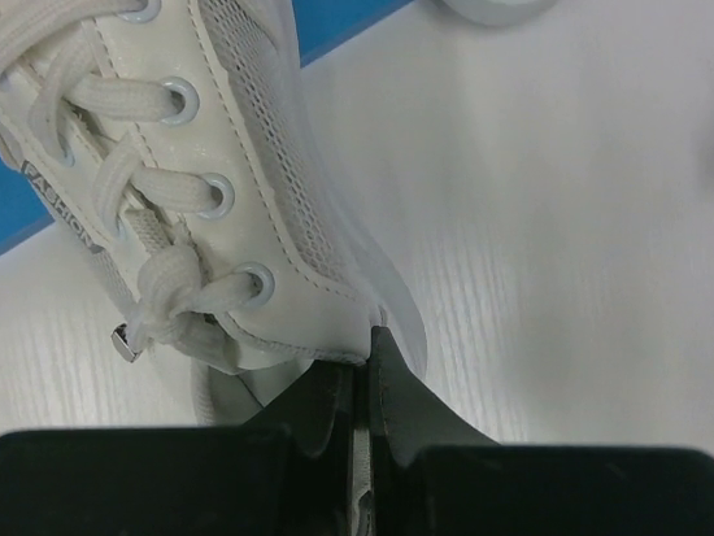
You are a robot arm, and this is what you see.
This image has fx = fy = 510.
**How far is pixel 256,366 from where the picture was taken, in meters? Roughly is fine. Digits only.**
0.11

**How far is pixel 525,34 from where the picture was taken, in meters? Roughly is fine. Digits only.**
0.25

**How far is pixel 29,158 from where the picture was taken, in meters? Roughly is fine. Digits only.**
0.10

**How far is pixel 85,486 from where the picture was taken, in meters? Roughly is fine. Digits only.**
0.03

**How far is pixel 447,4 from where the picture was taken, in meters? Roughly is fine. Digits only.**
0.25

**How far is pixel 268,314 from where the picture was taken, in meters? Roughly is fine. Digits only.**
0.10

